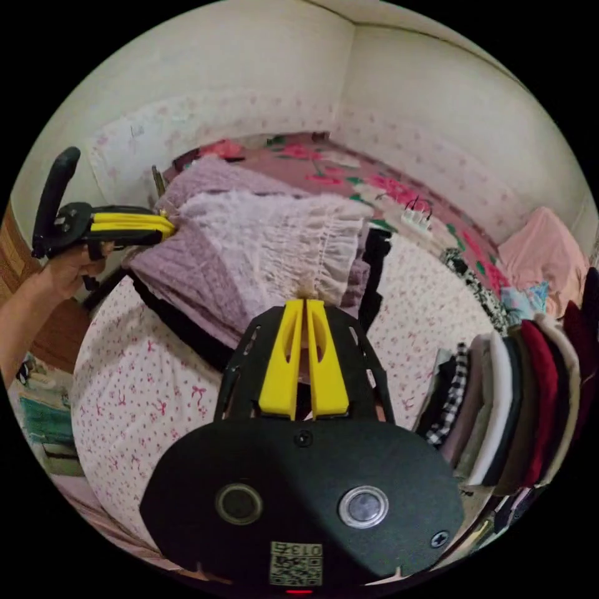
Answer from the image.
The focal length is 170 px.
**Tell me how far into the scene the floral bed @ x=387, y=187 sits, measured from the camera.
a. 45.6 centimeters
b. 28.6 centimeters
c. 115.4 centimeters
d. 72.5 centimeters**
c

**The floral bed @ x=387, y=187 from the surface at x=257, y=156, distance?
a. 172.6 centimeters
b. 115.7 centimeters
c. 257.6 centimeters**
b

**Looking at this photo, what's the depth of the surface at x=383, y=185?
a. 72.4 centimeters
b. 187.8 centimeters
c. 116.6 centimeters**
c

